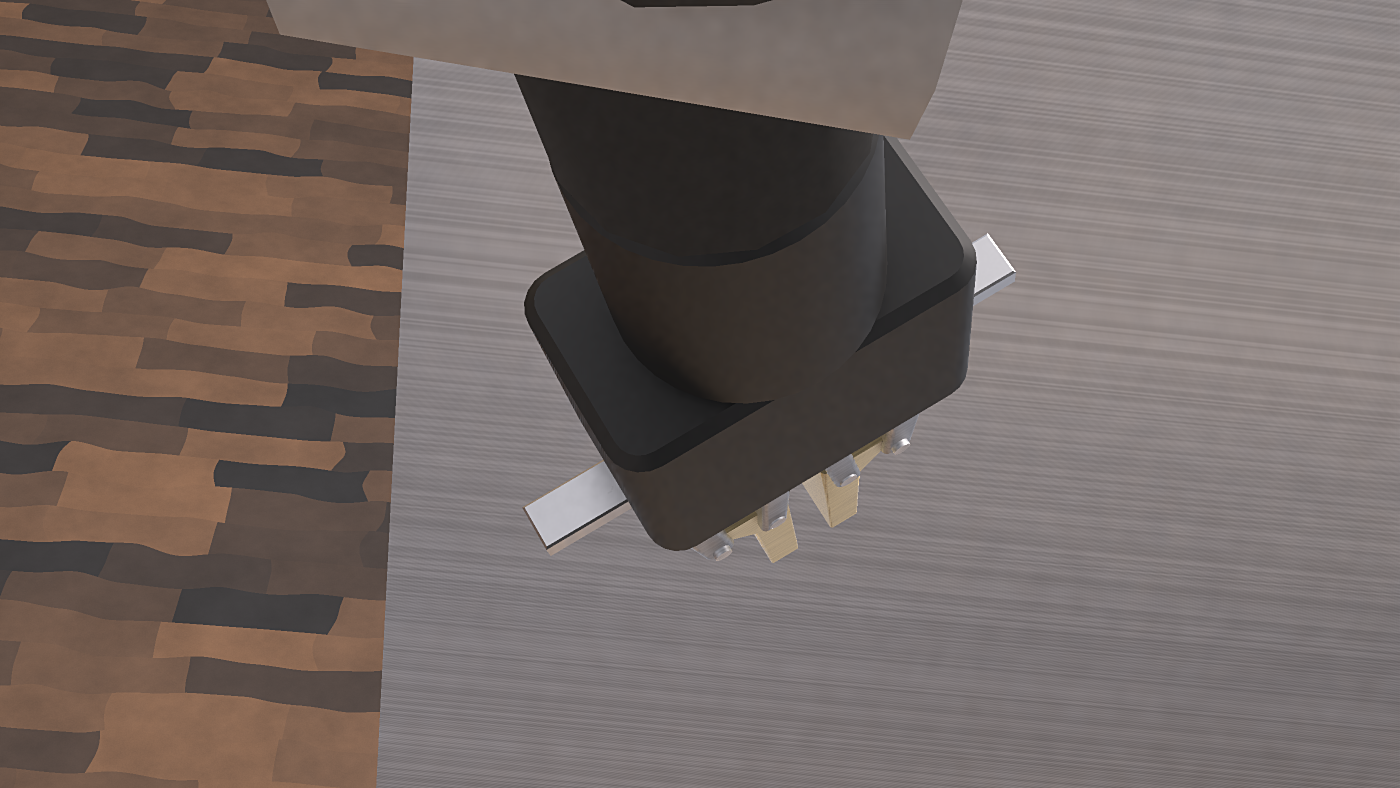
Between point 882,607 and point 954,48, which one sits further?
point 882,607

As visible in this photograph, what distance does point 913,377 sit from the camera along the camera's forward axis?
1.160 feet

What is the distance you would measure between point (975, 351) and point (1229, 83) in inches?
5.44

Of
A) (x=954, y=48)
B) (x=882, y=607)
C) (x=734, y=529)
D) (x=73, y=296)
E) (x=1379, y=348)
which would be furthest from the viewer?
(x=73, y=296)

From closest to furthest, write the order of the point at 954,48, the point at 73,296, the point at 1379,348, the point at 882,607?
the point at 954,48, the point at 1379,348, the point at 882,607, the point at 73,296

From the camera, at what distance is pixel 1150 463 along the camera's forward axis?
2.378ft

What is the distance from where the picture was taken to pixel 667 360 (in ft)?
1.00

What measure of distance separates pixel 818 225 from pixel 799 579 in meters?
0.51

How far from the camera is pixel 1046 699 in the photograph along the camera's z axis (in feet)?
2.67

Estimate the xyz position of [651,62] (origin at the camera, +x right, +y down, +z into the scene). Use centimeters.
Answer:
(-0.5, -3.6, 19.2)

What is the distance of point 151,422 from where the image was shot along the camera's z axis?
181.6 centimetres

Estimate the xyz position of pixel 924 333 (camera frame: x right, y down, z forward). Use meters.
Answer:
(0.042, -0.011, 0.335)

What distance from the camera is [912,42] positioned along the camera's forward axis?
183 mm

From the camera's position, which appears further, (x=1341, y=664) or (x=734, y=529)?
(x=1341, y=664)

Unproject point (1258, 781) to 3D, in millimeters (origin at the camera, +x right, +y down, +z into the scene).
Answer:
(267, 185, 854)

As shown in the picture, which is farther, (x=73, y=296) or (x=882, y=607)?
(x=73, y=296)

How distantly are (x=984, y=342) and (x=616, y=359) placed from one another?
38.0 cm

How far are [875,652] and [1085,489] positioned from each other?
0.12 m

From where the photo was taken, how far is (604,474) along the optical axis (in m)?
0.38

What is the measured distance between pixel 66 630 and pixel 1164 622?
111.7cm

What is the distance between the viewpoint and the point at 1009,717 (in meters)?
0.82

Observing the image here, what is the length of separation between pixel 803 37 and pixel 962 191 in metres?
0.47

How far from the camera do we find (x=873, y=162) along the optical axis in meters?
0.27
